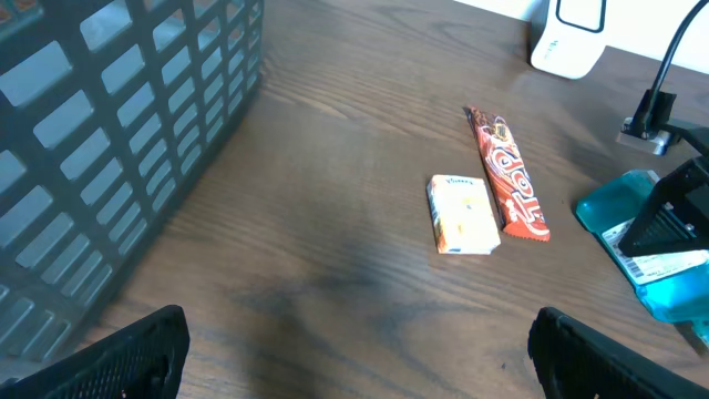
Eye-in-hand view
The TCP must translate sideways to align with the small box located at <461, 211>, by ten centimetres right.
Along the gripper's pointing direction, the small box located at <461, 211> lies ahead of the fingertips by twenty-three centimetres.
